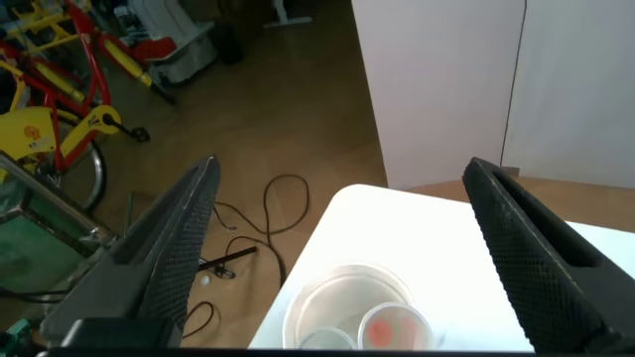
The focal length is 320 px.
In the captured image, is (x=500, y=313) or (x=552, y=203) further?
(x=552, y=203)

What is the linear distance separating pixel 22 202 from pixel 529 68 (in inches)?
63.90

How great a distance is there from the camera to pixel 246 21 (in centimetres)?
289.0

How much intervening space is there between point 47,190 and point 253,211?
2.472ft

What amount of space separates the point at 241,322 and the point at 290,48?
209.5cm

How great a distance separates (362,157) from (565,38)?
851 mm

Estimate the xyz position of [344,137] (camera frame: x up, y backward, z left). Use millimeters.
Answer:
(202, -1619, -167)

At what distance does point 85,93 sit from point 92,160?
67.7 cm

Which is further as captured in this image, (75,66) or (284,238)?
(75,66)

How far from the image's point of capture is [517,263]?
0.085 m

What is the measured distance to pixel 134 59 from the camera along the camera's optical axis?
2273mm

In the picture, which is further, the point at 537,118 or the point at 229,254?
the point at 229,254

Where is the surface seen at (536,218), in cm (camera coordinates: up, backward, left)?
(-1.1, -8.5, -6.0)

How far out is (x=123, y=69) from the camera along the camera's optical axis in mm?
2271

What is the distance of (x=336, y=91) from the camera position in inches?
75.62

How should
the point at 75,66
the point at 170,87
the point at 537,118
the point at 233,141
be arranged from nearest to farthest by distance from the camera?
the point at 537,118 < the point at 233,141 < the point at 170,87 < the point at 75,66

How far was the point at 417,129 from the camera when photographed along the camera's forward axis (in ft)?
3.379

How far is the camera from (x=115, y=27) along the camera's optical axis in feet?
9.652

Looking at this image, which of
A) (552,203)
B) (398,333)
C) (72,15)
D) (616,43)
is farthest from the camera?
(72,15)

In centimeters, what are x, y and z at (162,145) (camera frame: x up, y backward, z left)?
(21.7, -215.4, 100.7)

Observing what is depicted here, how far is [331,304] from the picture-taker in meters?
0.194

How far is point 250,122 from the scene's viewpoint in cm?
199.5

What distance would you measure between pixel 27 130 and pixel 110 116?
46.3cm
